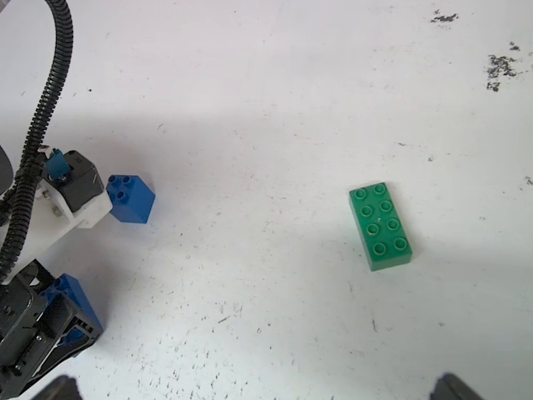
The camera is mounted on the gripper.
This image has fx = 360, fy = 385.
After img = np.flipud(img), which side of the small blue brick @ column 132, row 198 is the green oblong studded brick @ column 383, row 238 on, right or left? Answer: right
Would the claim 'the green oblong studded brick @ column 383, row 238 sits to the left of the small blue brick @ column 132, row 198 from the camera's view' be accurate? Answer: no
